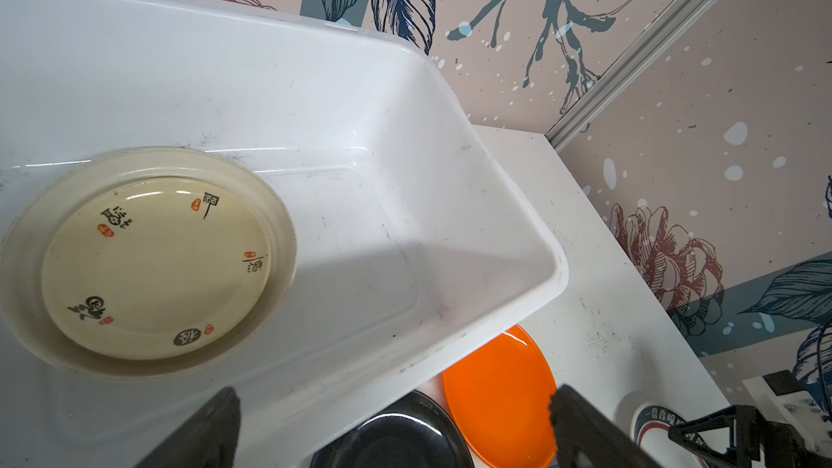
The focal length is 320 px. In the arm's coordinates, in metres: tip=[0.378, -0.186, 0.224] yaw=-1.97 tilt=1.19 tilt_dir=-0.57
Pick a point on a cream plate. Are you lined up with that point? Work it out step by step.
Cream plate: pixel (153, 262)
Where the gripper would land if lowered straight down: (331, 436)
Error right in the image ≈ -0.130 m
Error up in the image ≈ 0.124 m
Image right, in the arm's axes = (cos(yaw), sin(yaw)) = (cos(-1.97), sin(-1.97)) = (-0.389, -0.921)
Image up, in the arm's axes = (-sin(yaw), cos(yaw)) = (0.921, -0.389)
Move = error right · image right + error up · image up = -0.130 · (-0.389, -0.921) + 0.124 · (0.921, -0.389) = (0.165, 0.071) m
New position = tip + move = (0.378, -0.186) + (0.165, 0.071) = (0.543, -0.115) m
Length of the move = √(0.165² + 0.071²) = 0.180 m
Lined up (within 0.02 m)? 0.180 ≥ 0.02, so no
